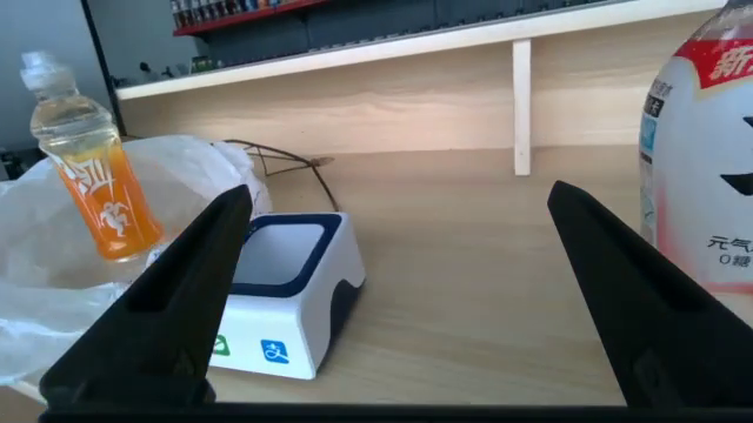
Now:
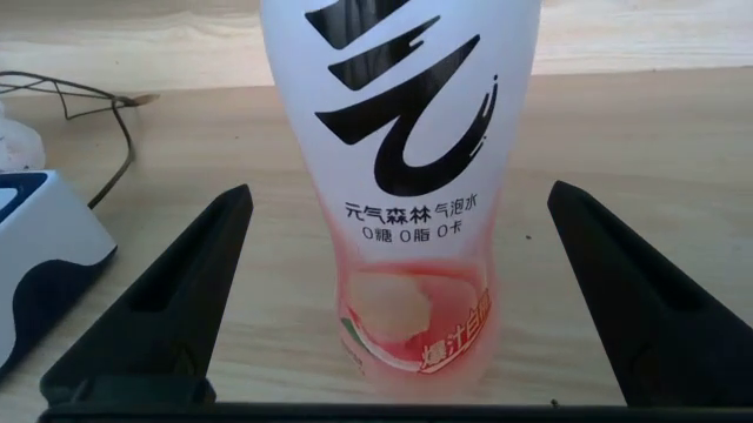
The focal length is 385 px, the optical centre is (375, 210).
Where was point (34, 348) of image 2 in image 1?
[333, 346]
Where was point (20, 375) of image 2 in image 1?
[334, 365]
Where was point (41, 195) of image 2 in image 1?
[342, 230]
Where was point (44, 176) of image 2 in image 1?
[337, 217]
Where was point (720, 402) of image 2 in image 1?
on the gripper
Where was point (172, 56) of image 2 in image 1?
[348, 127]
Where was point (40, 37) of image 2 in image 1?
[247, 114]
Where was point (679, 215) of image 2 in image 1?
out of view
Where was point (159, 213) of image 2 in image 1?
[383, 251]
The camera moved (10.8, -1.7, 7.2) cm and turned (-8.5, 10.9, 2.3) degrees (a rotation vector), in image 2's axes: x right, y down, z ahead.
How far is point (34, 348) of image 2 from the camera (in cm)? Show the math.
In image 1: (333, 346)
Lens distortion: small
Without the rotation = (333, 346) rotated by (8.5, -10.9, -2.3) degrees = (264, 291)
Shift in x = 264 - 34 = 230 px
Pixels from centre = 264 - 375 = -111 px
Depth = (focal length * move right - pixels from centre * move ahead) / shift = (385 * 10.8 - (-111) * 7.2) / 230 = (4158 - (-799.2)) / 230 = 4957.2 / 230 = 21.6 cm
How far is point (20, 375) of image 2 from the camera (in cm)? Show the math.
In image 1: (334, 365)
Lens distortion: small
Without the rotation = (334, 365) rotated by (8.5, -10.9, -2.3) degrees = (266, 309)
Shift in x = 266 - 20 = 246 px
Pixels from centre = 266 - 375 = -109 px
Depth = (focal length * move right - pixels from centre * move ahead) / shift = (385 * 10.8 - (-109) * 7.2) / 246 = (4158 - (-784.8)) / 246 = 4942.8 / 246 = 20.1 cm
